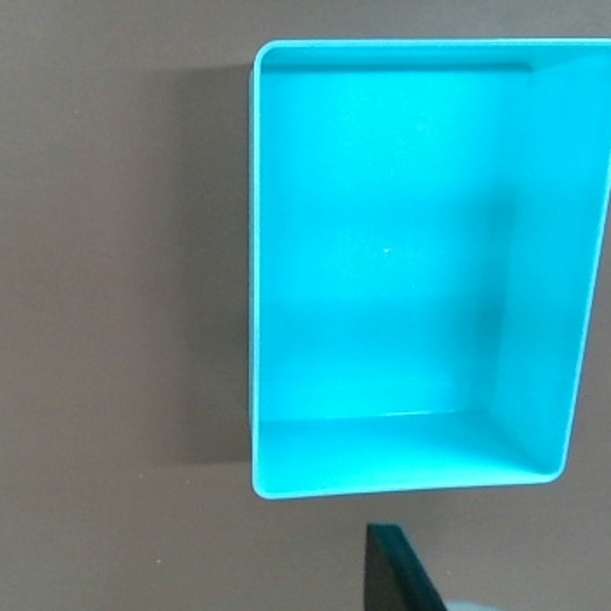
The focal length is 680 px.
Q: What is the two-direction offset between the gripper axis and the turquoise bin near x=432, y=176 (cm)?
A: It's 19 cm to the right and 11 cm up.
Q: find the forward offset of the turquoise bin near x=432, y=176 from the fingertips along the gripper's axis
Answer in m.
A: Around 0.39 m forward.
